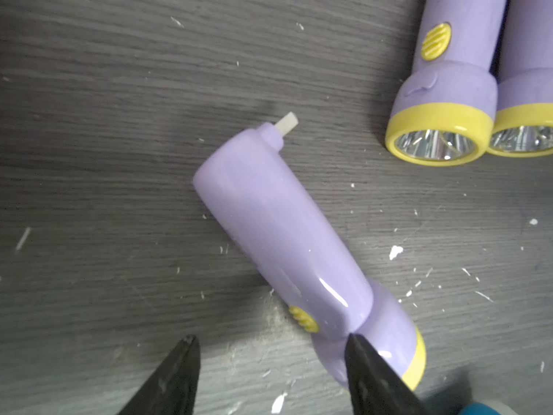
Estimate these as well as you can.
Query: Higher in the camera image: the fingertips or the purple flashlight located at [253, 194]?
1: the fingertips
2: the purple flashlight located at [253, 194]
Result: 2: the purple flashlight located at [253, 194]
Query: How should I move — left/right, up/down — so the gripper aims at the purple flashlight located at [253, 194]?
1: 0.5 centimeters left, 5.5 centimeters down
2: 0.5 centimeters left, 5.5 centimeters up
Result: 2: 0.5 centimeters left, 5.5 centimeters up
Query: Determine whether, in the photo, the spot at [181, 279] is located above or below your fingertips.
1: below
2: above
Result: 2: above
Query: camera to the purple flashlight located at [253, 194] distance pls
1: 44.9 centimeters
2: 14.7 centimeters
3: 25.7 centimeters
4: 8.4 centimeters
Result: 4: 8.4 centimeters
